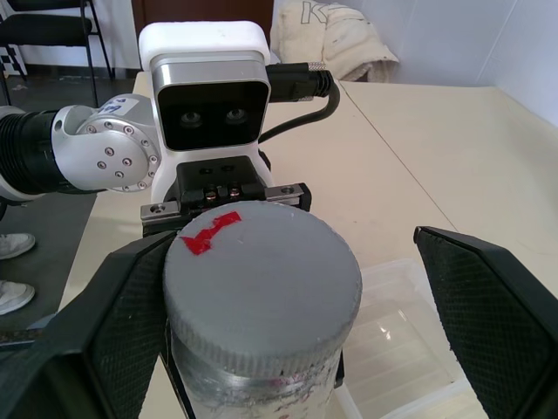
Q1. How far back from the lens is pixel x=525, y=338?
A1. Roughly 2.4 inches.

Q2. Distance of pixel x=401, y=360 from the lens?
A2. About 10.3 inches from the camera.

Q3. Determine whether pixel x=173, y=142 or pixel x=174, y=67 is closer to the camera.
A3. pixel x=174, y=67

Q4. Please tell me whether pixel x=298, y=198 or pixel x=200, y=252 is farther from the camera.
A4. Pixel x=298, y=198 sits farther back.

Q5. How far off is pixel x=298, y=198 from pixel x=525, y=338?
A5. Estimated: 4.3 inches.

